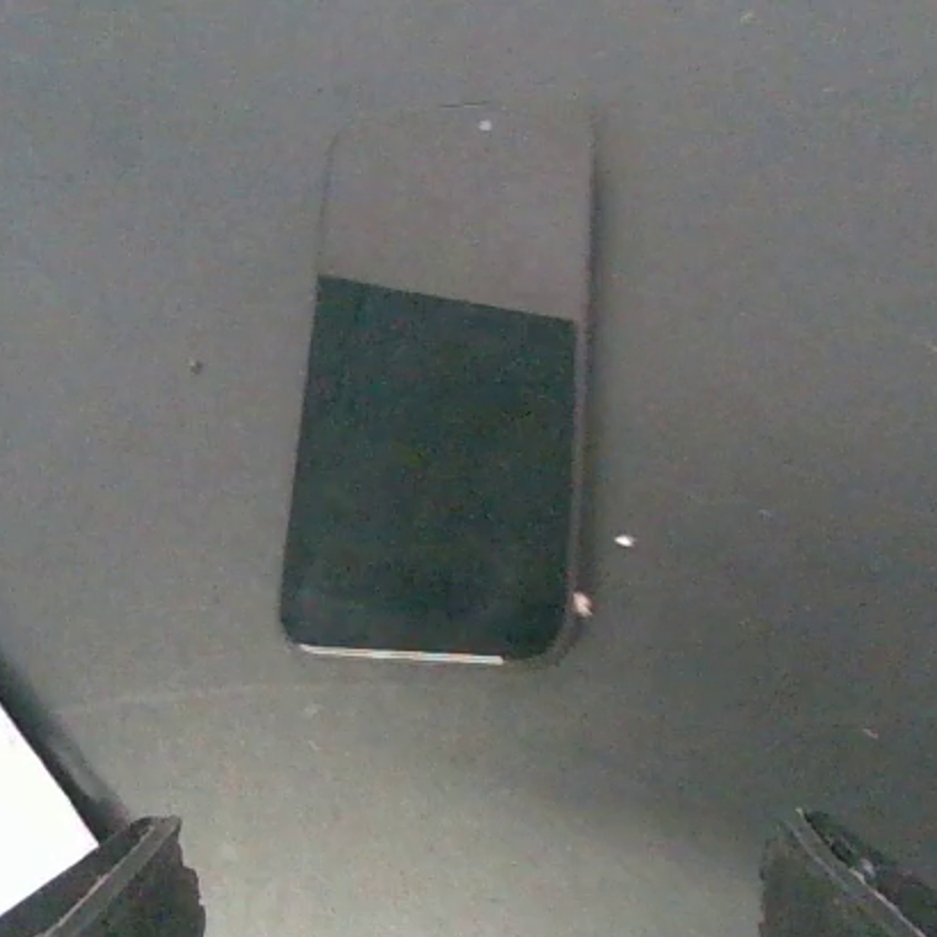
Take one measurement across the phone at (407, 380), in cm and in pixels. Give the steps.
Real size ~ 7.1 cm
Edge pixels: (308, 373), (584, 393)
Apparent size = sqrt((584 - 308)**2 + (393 - 373)**2) = 277 px
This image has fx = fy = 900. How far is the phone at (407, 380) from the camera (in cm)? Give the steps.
Distance = focal length * real size / apparent size = 900 * 7.1 / 277 = 23.1 cm
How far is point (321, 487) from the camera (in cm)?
22.3
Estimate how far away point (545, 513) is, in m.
0.21
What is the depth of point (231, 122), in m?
0.26
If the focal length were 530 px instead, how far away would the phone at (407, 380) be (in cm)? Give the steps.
Distance = focal length * real size / apparent size = 530 * 7.1 / 277 = 13.6 cm
